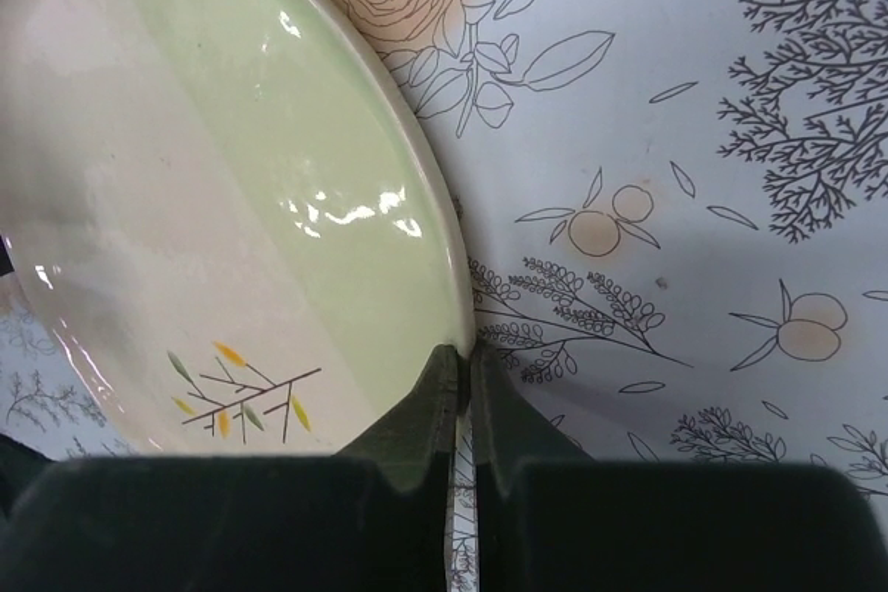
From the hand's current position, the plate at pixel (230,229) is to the left.
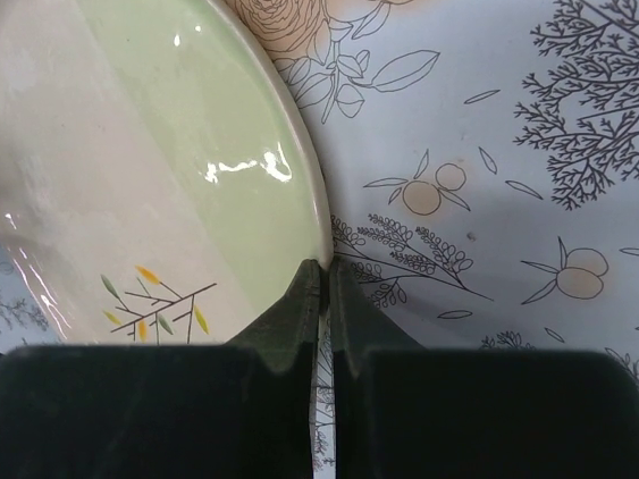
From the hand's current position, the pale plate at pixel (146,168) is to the left.
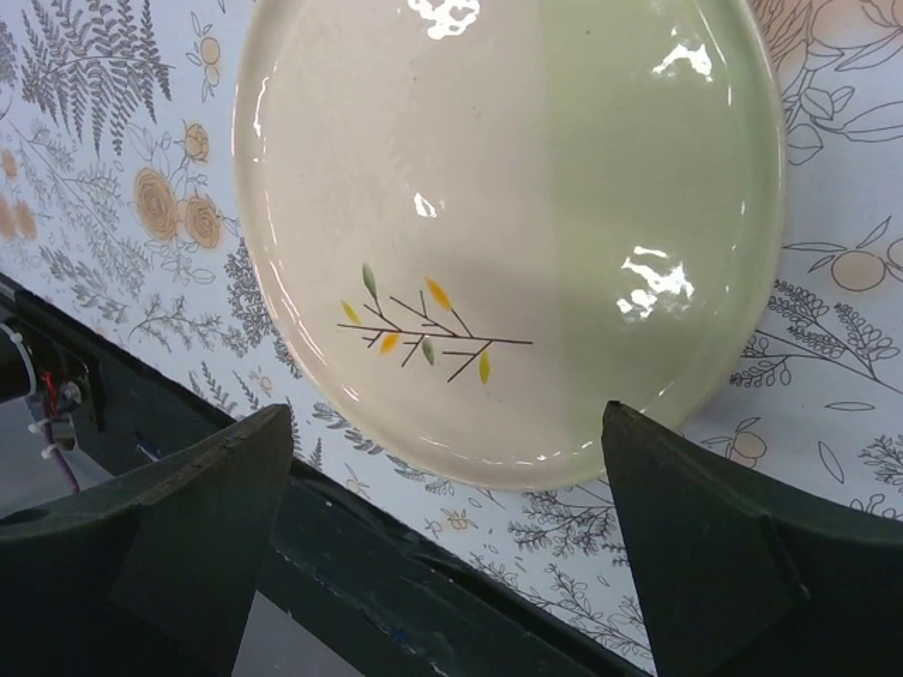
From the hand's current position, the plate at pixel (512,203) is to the right.
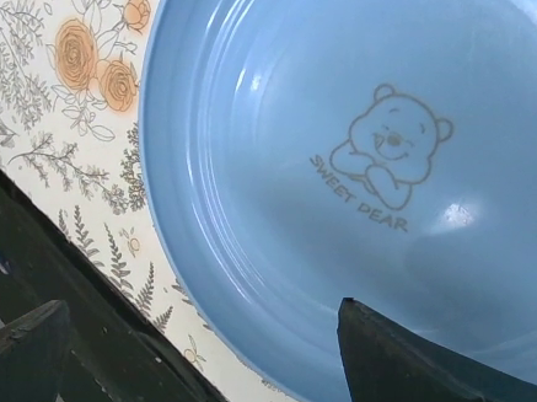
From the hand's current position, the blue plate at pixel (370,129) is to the right.
